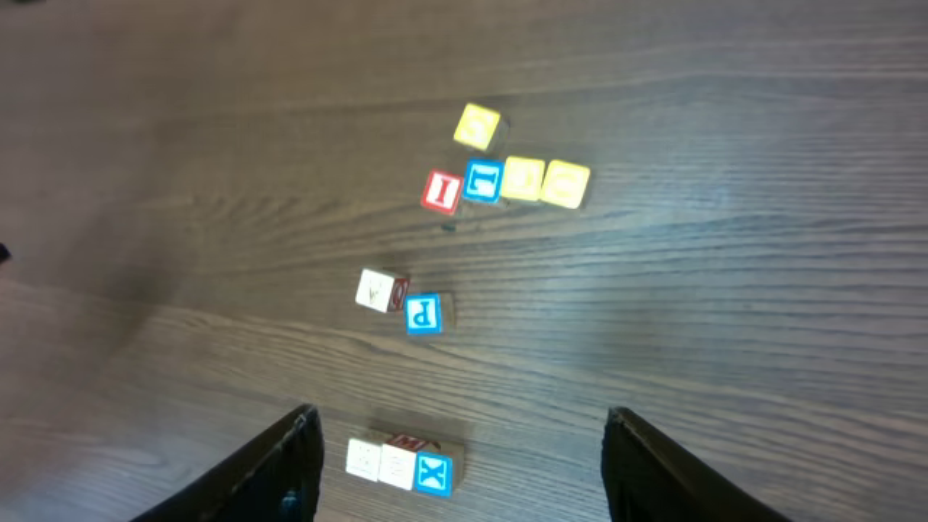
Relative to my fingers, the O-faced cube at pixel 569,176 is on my right.
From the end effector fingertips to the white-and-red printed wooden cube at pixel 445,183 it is 29.0 cm.
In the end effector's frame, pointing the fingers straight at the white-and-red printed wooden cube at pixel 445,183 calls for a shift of 1.3 cm left and 2.9 cm down.
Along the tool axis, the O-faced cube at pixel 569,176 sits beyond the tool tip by 26.0 cm.
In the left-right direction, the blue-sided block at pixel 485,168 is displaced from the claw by 1.7 cm right.
